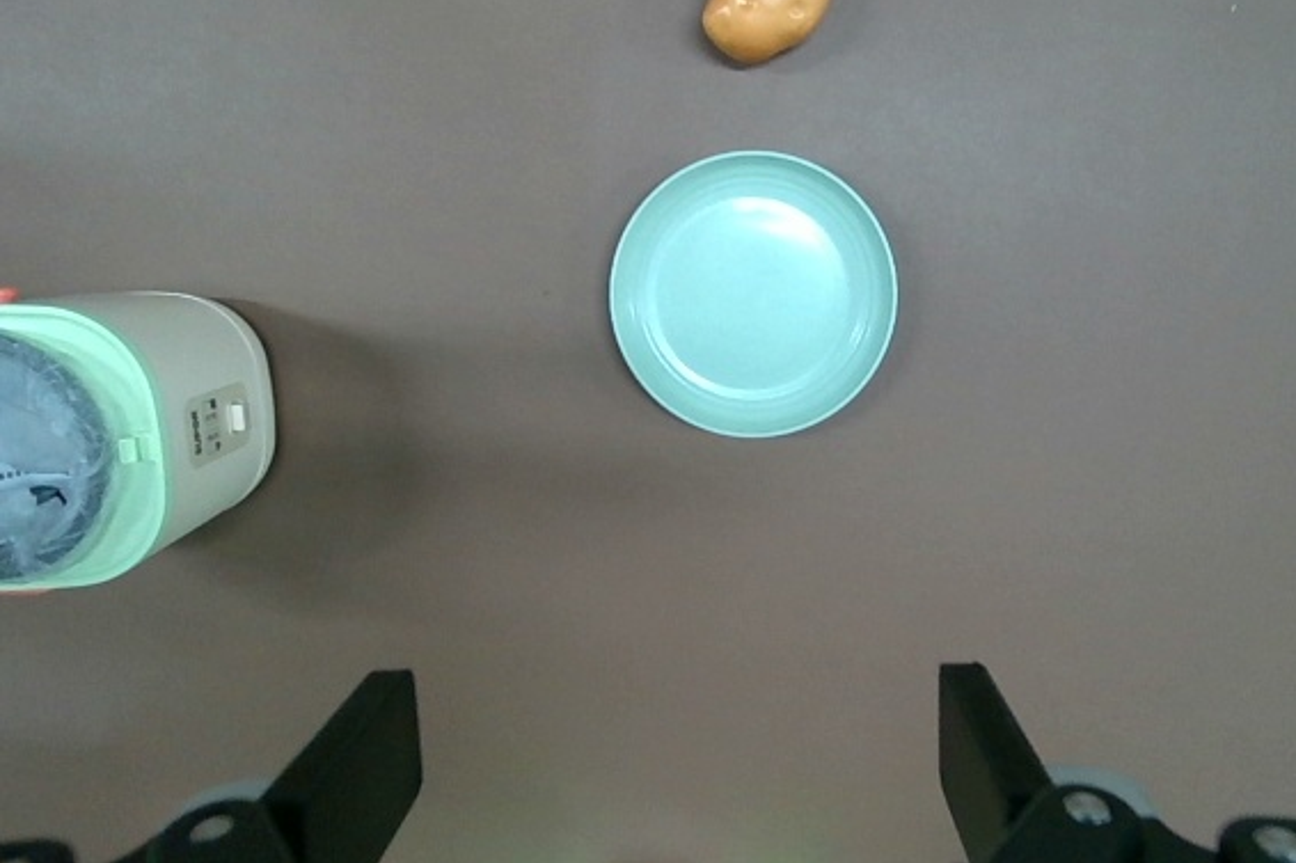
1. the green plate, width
20 cm
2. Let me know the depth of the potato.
56 cm
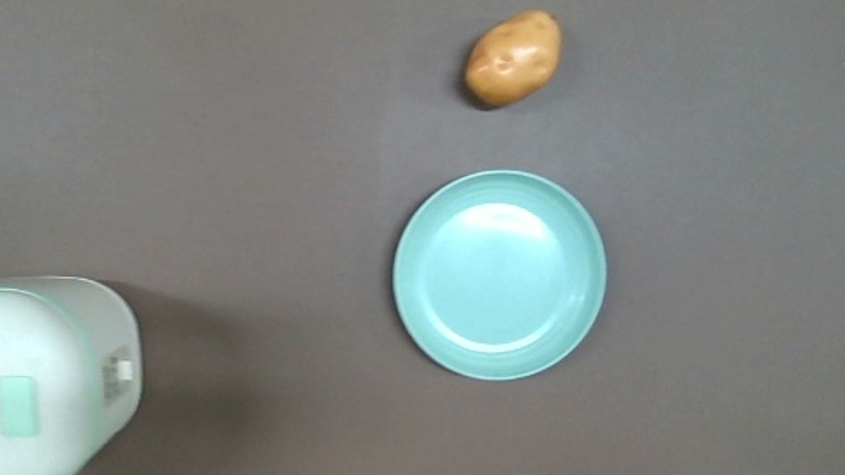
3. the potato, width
9 cm
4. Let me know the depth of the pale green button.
47 cm
